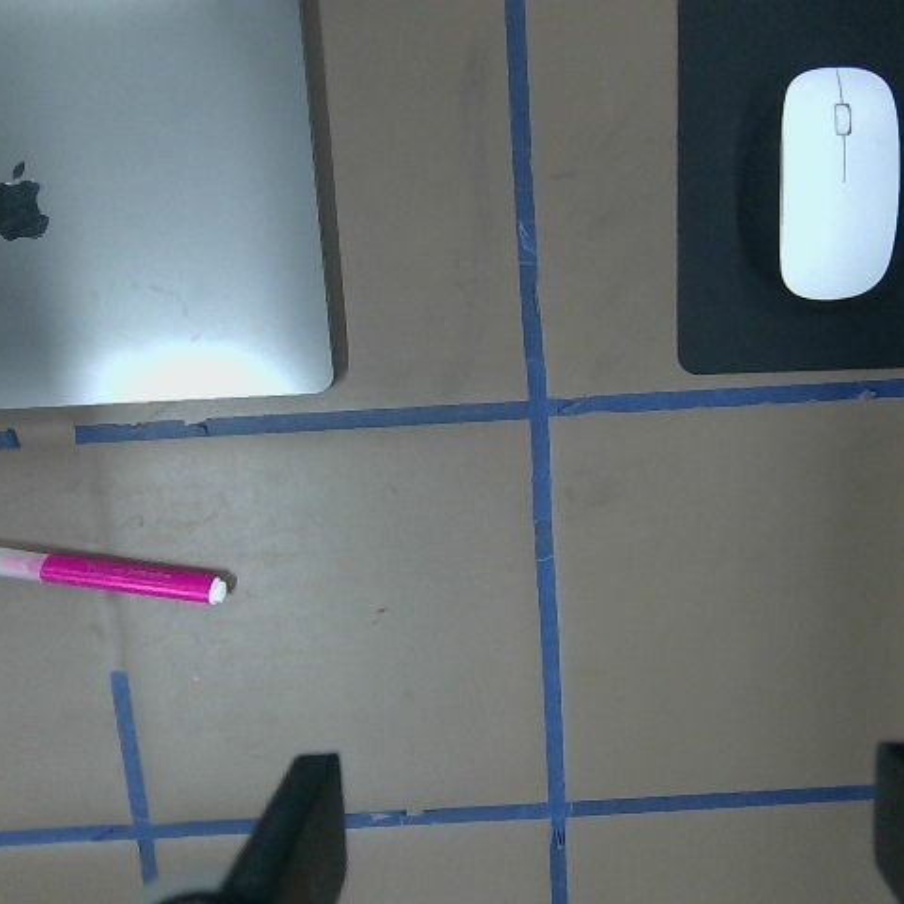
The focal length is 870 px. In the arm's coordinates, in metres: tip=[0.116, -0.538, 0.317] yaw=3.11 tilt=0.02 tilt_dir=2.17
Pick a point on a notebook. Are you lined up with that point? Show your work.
Notebook: at (123, 209)
Going straight down, the gripper lands at: (557, 489)
Error right in the image ≈ -0.215 m
Error up in the image ≈ 0.149 m
Image right, in the arm's axes = (cos(yaw), sin(yaw)) = (cos(3.11), sin(3.11)) = (-1.000, 0.032)
Image up, in the arm's axes = (-sin(yaw), cos(yaw)) = (-0.032, -1.000)
Move = error right · image right + error up · image up = -0.215 · (-1.000, 0.032) + 0.149 · (-0.032, -1.000) = (0.210, -0.156) m
Goal = tip + move = (0.116, -0.538) + (0.210, -0.156) = (0.326, -0.694) m
Length of the move = √(0.210² + (-0.156)²) = 0.262 m
Lined up (within 0.02 m)? 0.262 ≥ 0.02, so no
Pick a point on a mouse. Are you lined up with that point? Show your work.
Mouse: at (837, 183)
Going straight down, the gripper lands at: (557, 489)
Error right in the image ≈ 0.136 m
Error up in the image ≈ 0.152 m
Image right, in the arm's axes = (cos(yaw), sin(yaw)) = (cos(3.11), sin(3.11)) = (-1.000, 0.032)
Image up, in the arm's axes = (-sin(yaw), cos(yaw)) = (-0.032, -1.000)
Move = error right · image right + error up · image up = 0.136 · (-1.000, 0.032) + 0.152 · (-0.032, -1.000) = (-0.141, -0.148) m
Goal = tip + move = (0.116, -0.538) + (-0.141, -0.148) = (-0.025, -0.686) m
Length of the move = √((-0.141)² + (-0.148)²) = 0.204 m
Lined up (within 0.02 m)? 0.204 ≥ 0.02, so no
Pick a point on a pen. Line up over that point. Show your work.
Pen: at (104, 575)
Going straight down, the gripper lands at: (557, 489)
Error right in the image ≈ -0.244 m
Error up in the image ≈ -0.040 m
Image right, in the arm's axes = (cos(yaw), sin(yaw)) = (cos(3.11), sin(3.11)) = (-1.000, 0.032)
Image up, in the arm's axes = (-sin(yaw), cos(yaw)) = (-0.032, -1.000)
Move = error right · image right + error up · image up = -0.244 · (-1.000, 0.032) + (-0.040) · (-0.032, -1.000) = (0.245, 0.032) m
Goal = tip + move = (0.116, -0.538) + (0.245, 0.032) = (0.361, -0.506) m
Length of the move = √(0.245² + 0.032²) = 0.247 m
Lined up to begin with (within 0.02 m)? 0.247 ≥ 0.02, so no
